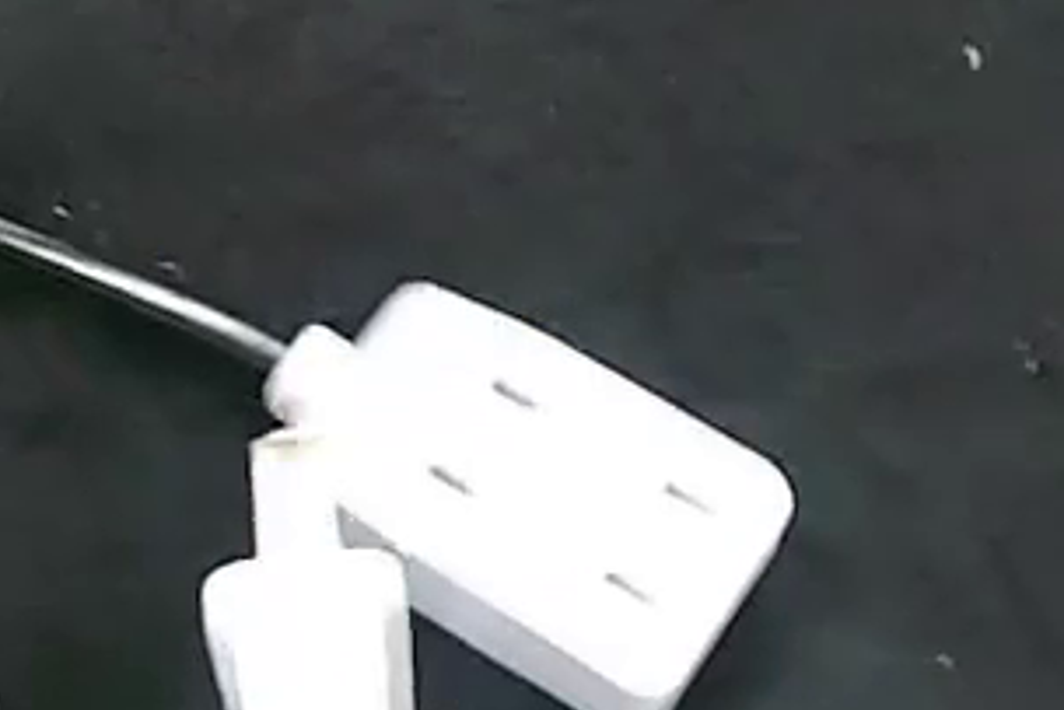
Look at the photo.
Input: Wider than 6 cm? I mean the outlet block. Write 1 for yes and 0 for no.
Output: 0
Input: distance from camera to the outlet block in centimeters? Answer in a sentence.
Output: That's 16.1 cm.
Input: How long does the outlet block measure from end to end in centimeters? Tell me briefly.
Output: Roughly 5.7 cm.
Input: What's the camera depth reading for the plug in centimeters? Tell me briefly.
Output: Approximately 12.6 cm.
